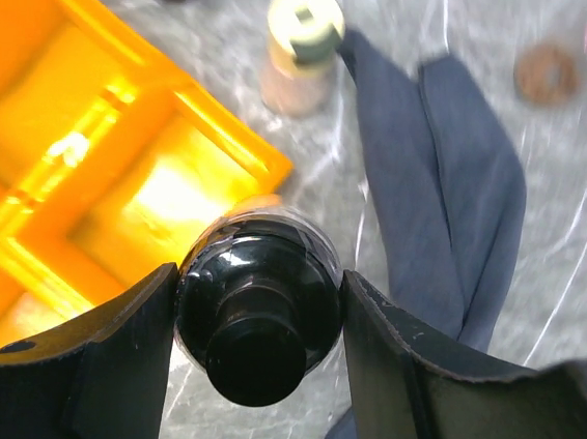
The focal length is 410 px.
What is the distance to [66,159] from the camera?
26.7 centimetres

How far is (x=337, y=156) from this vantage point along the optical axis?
364 mm

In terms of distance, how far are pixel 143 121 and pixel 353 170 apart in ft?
0.590

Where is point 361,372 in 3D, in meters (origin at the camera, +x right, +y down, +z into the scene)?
(0.018, 0.040, 0.105)

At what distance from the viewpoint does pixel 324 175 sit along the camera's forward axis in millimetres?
362

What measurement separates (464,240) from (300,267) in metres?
0.277

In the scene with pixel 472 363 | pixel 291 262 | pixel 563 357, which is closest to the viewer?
pixel 472 363

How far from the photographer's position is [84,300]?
26.4 centimetres

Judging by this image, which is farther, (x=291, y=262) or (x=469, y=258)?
(x=469, y=258)

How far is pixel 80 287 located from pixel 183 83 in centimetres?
16.9

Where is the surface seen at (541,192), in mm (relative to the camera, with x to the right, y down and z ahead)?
(230, -25, 381)

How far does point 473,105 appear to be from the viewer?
366mm

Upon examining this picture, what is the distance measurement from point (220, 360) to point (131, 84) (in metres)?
0.236

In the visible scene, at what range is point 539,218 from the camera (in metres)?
0.379

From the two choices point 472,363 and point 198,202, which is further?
point 198,202

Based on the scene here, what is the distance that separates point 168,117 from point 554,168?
0.353 metres

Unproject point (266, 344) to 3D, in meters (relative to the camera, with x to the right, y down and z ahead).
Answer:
(-0.007, 0.030, 0.096)

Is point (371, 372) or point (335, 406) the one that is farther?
point (335, 406)

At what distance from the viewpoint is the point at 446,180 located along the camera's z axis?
361 mm

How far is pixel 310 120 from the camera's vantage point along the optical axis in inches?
14.32

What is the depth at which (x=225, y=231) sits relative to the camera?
12.6 centimetres

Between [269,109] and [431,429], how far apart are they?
1.078 feet

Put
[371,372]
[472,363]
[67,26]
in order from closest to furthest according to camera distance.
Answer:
1. [472,363]
2. [371,372]
3. [67,26]
